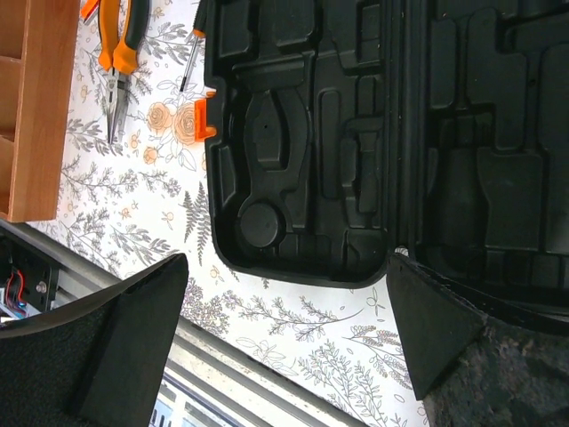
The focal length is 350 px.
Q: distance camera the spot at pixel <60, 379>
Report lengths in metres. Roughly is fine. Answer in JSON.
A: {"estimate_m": 0.07}
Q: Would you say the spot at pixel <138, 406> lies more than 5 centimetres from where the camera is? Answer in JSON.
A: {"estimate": true}
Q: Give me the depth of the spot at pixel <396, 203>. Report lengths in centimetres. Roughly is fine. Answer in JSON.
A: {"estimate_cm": 22}
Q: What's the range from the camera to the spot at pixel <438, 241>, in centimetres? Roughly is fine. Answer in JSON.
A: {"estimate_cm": 22}
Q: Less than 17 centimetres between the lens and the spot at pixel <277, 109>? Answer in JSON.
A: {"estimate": false}
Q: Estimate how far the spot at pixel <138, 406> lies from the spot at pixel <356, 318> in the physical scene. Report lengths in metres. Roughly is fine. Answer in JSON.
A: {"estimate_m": 0.19}
